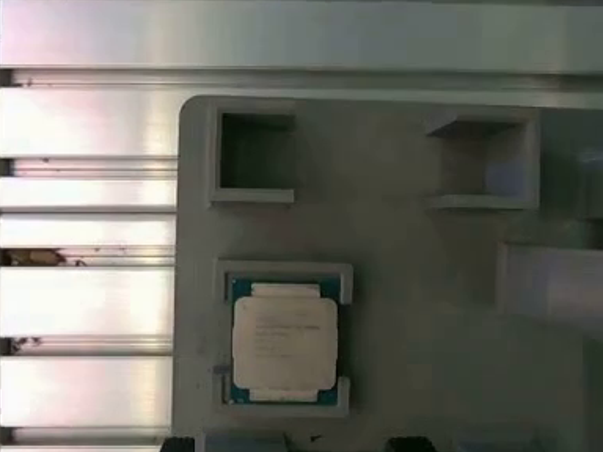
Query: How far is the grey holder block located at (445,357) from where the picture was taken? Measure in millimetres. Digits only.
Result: 280
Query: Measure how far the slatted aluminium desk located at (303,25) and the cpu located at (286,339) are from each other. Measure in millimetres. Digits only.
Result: 138
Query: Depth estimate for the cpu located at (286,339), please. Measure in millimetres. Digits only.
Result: 257
